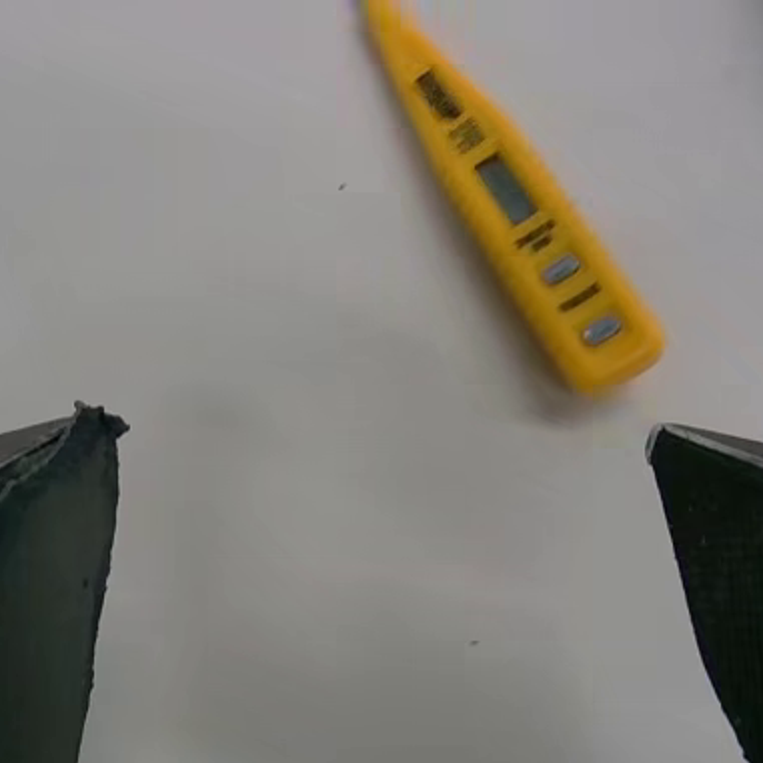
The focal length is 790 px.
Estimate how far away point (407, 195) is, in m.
0.17
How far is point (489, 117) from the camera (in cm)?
16.7
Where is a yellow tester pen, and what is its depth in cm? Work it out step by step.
Position in the image: (583, 309)
Edges: (461, 216), (539, 162)
Span in the image = sqrt((539 - 461)**2 + (216 - 162)**2) = 95 px
Real span ~ 1.9 cm
Depth = focal length * real span / span in the image = 790 * 1.9 / 95 = 15.8 cm
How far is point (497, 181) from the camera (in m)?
0.16
